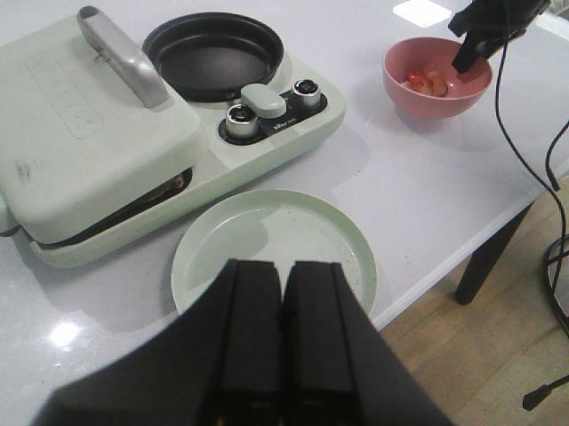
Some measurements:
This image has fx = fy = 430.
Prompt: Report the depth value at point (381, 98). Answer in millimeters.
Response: about 596 millimeters

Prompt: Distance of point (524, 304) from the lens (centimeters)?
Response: about 125.7 centimeters

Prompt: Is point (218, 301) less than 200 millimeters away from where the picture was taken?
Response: yep

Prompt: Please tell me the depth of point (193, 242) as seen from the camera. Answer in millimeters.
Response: about 417 millimeters

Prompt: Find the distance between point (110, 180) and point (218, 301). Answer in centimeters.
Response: about 28.3 centimeters

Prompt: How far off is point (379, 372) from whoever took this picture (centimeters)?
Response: about 7.4 centimeters

